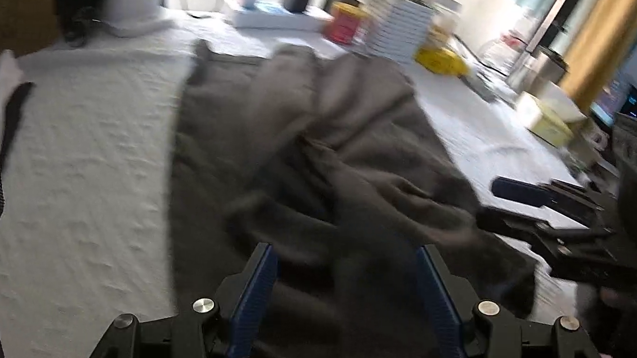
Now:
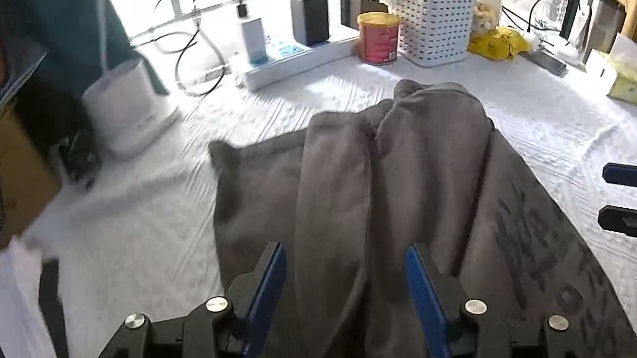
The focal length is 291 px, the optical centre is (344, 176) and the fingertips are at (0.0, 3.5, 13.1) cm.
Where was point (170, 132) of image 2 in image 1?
[162, 32]
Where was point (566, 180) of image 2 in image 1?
[463, 156]
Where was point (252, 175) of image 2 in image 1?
[219, 70]
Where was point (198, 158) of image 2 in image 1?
[181, 50]
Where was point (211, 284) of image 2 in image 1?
[167, 120]
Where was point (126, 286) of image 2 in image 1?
[92, 110]
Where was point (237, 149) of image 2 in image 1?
[214, 53]
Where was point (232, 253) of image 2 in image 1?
[191, 102]
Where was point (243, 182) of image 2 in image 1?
[212, 71]
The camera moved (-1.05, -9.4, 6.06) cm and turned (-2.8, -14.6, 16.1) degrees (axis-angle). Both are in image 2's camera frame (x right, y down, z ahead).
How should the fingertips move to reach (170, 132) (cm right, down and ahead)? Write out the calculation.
In image 1: (162, 32)
Lens distortion: too large to triangulate
Depth ≈ 28.4 cm
Right of the camera ≈ -19.8 cm
Down from the camera ≈ -5.0 cm
From the fingertips = (right, down, depth) − fingertips = (-19.8, -5.0, 28.4) − (0.0, 3.5, 13.1) = (-19.8, -8.5, 15.3) cm
Between the fingers? no
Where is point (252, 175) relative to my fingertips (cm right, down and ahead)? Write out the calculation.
In image 1: (219, 70)
Lens distortion: too large to triangulate
Depth ≈ 23.2 cm
Right of the camera ≈ -7.7 cm
Down from the camera ≈ 0.0 cm
From the fingertips = (right, down, depth) − fingertips = (-7.7, 0.0, 23.2) − (0.0, 3.5, 13.1) = (-7.7, -3.5, 10.1) cm
Between the fingers? no
